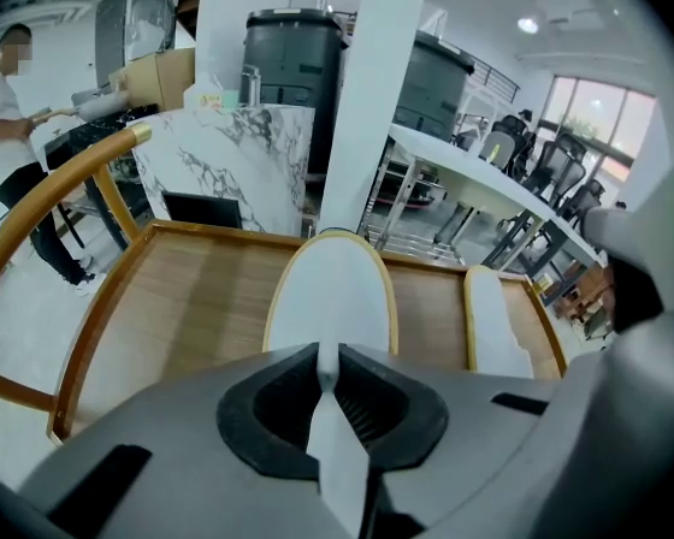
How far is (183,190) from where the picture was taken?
0.367m

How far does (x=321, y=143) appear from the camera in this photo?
906mm

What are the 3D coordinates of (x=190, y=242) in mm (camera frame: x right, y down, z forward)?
(-181, -32, 185)

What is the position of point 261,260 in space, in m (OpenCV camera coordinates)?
(-0.085, -0.010, 0.194)

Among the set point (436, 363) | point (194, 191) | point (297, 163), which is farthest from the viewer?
point (297, 163)

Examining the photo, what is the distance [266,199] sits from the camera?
0.392 metres

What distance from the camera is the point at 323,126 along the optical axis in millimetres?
836

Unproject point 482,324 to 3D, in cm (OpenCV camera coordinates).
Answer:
(18.0, 7.0, 19.1)

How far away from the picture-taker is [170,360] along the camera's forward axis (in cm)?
11.4

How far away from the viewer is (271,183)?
1.211ft

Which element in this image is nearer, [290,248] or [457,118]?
[290,248]

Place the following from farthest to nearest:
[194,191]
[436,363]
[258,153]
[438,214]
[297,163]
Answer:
1. [438,214]
2. [297,163]
3. [194,191]
4. [258,153]
5. [436,363]

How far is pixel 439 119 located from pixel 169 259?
1.253 metres

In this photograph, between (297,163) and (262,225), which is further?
(297,163)

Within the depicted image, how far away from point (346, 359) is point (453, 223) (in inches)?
40.15

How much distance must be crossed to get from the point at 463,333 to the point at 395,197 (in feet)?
3.414

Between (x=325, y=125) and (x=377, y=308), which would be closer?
(x=377, y=308)

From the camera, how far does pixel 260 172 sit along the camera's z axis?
0.340 m

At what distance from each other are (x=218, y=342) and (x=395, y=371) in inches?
5.71

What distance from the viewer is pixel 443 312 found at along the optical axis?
0.204 metres

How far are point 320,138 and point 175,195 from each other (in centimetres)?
82.8

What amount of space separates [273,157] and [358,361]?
395 mm

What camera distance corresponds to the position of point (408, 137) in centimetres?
47.4
